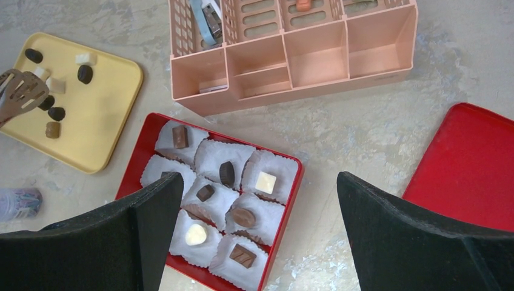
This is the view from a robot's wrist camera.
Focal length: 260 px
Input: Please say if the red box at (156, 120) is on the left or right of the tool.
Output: left
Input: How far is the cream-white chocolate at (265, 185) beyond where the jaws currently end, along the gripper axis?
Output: around 119 mm
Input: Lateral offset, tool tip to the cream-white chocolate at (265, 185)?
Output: right: 6 mm
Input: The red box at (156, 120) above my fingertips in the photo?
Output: yes
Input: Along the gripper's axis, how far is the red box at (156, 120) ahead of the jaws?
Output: around 214 mm
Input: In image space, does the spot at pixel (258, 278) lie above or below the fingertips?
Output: below
